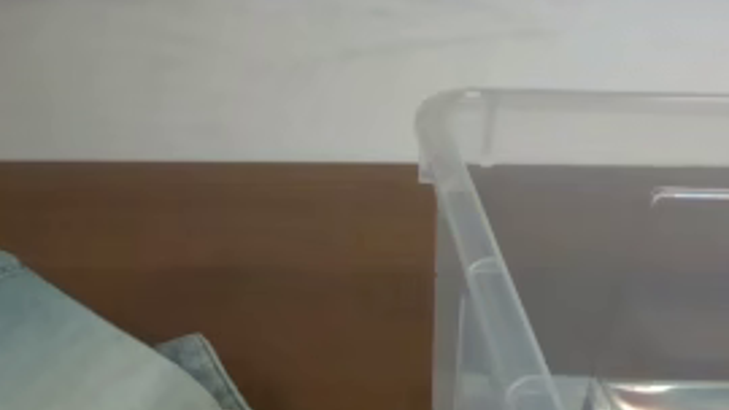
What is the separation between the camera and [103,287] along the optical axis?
0.456 m

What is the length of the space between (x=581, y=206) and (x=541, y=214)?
1.6 centimetres

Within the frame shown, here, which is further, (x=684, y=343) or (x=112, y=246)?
(x=112, y=246)

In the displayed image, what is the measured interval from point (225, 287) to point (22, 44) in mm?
237

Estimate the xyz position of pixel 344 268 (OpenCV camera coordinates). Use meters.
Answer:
(-0.013, 0.036, 0.490)

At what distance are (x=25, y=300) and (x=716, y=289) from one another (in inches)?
11.52

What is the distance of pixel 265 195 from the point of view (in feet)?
1.858

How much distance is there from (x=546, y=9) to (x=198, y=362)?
0.359 metres

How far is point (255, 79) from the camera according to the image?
59.4cm

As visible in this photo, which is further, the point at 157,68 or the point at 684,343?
the point at 157,68

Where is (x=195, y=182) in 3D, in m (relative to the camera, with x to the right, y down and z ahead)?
(-0.113, -0.015, 0.578)

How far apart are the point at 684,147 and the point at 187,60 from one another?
0.336 m

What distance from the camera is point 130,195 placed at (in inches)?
21.87

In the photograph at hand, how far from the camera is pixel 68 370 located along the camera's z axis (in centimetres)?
32.5

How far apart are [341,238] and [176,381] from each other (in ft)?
0.691

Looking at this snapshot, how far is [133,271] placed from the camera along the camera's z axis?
0.472 m

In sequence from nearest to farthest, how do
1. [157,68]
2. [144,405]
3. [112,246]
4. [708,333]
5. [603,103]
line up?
[144,405] < [603,103] < [708,333] < [112,246] < [157,68]

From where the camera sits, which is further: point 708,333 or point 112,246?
point 112,246

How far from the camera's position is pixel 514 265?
14.79 inches

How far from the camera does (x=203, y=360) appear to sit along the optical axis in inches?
13.93

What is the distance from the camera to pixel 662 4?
1.978 feet

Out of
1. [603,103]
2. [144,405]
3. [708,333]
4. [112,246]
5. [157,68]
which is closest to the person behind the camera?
[144,405]

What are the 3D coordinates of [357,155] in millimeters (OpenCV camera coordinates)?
(-7, -34, 623)
